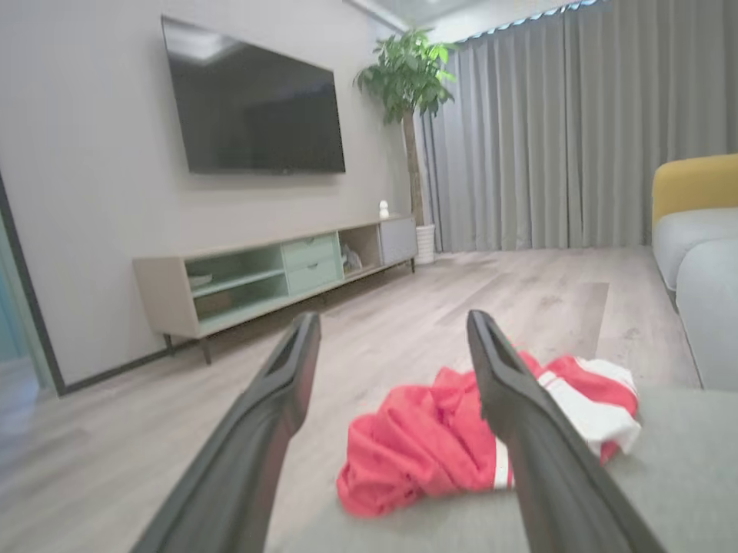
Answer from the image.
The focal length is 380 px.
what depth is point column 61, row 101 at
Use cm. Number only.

156.2

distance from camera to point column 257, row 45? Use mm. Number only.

2201

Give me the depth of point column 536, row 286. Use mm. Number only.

2247

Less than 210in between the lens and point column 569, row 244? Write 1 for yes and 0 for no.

1

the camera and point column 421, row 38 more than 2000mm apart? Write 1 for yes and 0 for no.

1

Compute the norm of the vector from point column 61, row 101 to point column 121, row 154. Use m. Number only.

0.275

